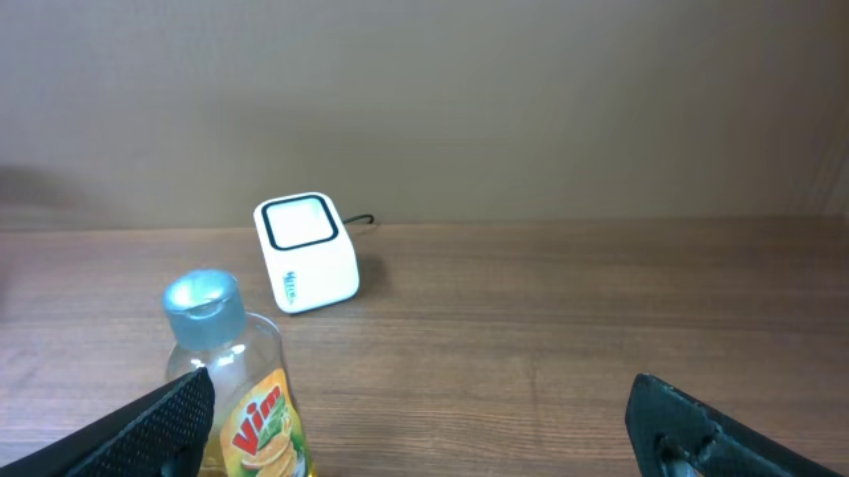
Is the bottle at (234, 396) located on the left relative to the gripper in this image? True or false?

true

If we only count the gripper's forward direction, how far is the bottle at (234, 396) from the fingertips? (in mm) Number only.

76

